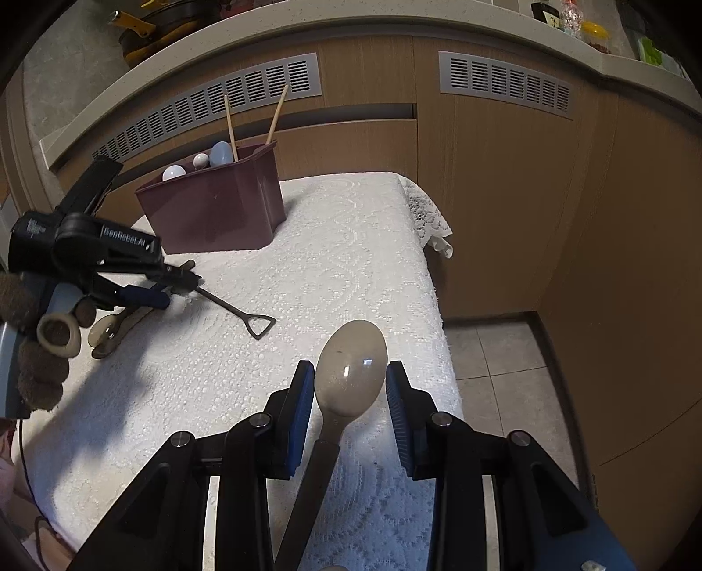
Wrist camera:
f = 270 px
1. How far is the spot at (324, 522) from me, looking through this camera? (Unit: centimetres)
About 10.6 cm.
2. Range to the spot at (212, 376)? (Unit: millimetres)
About 178 mm.
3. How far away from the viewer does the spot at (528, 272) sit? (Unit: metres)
About 0.588 m.
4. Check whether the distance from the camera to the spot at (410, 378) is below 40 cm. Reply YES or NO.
YES.
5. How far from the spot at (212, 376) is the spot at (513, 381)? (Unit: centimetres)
About 77.3 cm.
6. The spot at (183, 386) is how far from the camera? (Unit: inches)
About 6.8 in.
